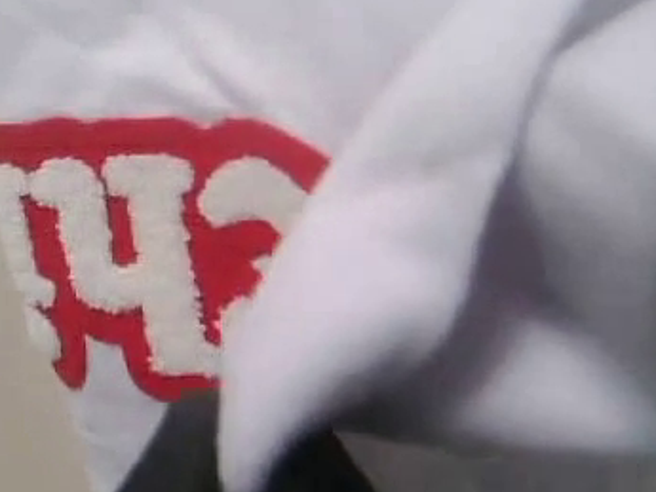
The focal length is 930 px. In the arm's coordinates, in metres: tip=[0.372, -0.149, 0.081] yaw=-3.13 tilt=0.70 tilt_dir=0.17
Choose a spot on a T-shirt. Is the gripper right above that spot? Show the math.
T-shirt: pixel (521, 65)
Spot straight below the gripper: (574, 192)
Offset right in the image ≈ -0.003 m
Offset up in the image ≈ 0.033 m
Image right, in the arm's axes = (cos(yaw), sin(yaw)) = (cos(-3.13), sin(-3.13)) = (-1.000, -0.012)
Image up, in the arm's axes = (-sin(yaw), cos(yaw)) = (0.012, -1.000)
Move = offset right · image right + offset up · image up = -0.003 · (-1.000, -0.012) + 0.033 · (0.012, -1.000) = (0.003, -0.033) m
Goal = tip + move = (0.372, -0.149) + (0.003, -0.033) = (0.375, -0.182) m
Distance to move = √(0.003² + (-0.033)²) = 0.033 m
Lined up (within 0.02 m)? 0.033 ≥ 0.02, so no
